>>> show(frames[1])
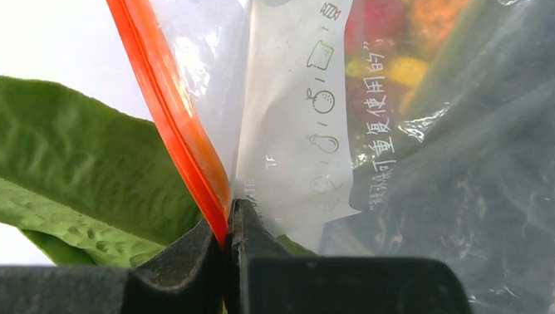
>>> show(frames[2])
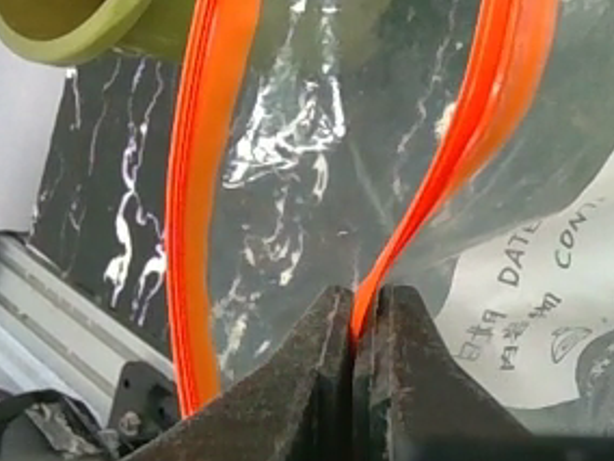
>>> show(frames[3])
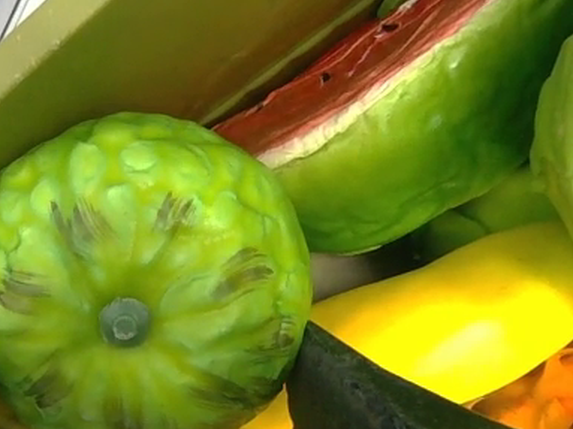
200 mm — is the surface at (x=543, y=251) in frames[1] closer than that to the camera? No
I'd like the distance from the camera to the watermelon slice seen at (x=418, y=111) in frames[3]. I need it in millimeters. 150 mm
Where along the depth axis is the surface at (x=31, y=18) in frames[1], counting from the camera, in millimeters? 506 mm
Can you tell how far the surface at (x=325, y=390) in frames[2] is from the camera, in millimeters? 106 mm
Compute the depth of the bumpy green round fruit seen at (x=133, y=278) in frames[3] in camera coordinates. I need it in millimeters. 111 mm
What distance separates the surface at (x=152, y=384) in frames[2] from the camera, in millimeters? 604 mm
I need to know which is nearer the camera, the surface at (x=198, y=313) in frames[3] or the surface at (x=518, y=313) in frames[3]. The surface at (x=198, y=313) in frames[3]
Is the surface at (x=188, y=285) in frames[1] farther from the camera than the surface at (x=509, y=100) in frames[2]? No
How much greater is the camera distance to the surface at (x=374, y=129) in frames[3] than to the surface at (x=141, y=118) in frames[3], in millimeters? 24 mm
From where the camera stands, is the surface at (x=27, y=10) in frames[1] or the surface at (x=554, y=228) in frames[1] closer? The surface at (x=554, y=228) in frames[1]
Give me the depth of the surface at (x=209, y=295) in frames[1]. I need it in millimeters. 90 mm
